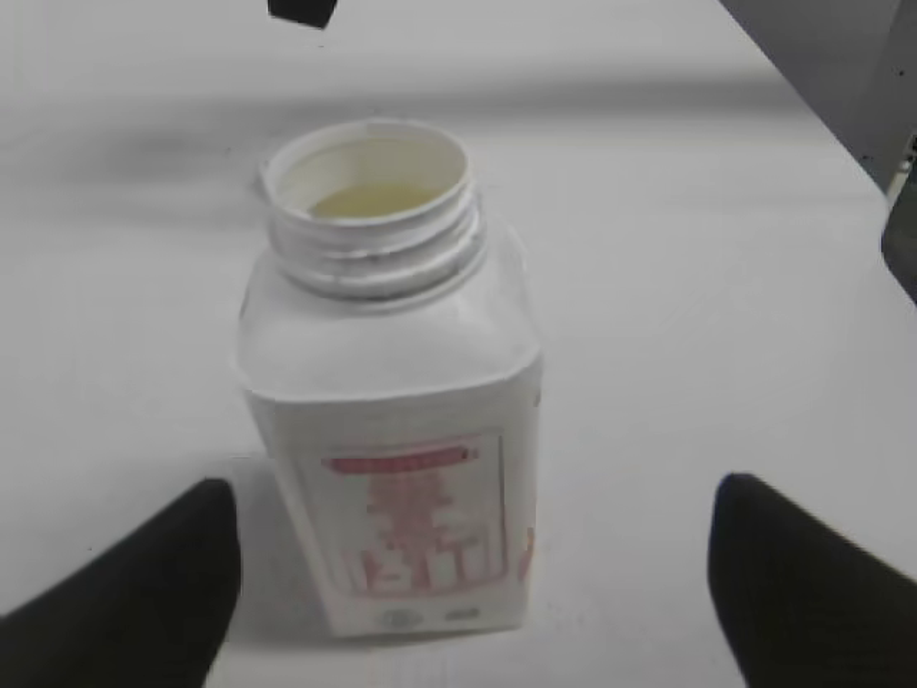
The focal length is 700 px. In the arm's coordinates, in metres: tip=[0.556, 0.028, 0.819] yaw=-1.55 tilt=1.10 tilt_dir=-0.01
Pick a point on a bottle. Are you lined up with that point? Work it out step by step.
Bottle: at (390, 350)
Spot straight below the gripper: (451, 682)
Error right in the picture ≈ -0.016 m
Error up in the picture ≈ 0.028 m
Picture right, in the arm's axes = (cos(yaw), sin(yaw)) = (cos(-1.55), sin(-1.55)) = (0.021, -1.000)
Picture up, in the arm's axes = (-sin(yaw), cos(yaw)) = (1.000, 0.021)
Move = error right · picture right + error up · picture up = -0.016 · (0.021, -1.000) + 0.028 · (1.000, 0.021) = (0.028, 0.017) m
Goal = tip + move = (0.556, 0.028) + (0.028, 0.017) = (0.584, 0.045) m
Length of the move = √(0.028² + 0.017²) = 0.033 m
Lined up (within 0.02 m)? 0.033 ≥ 0.02, so no
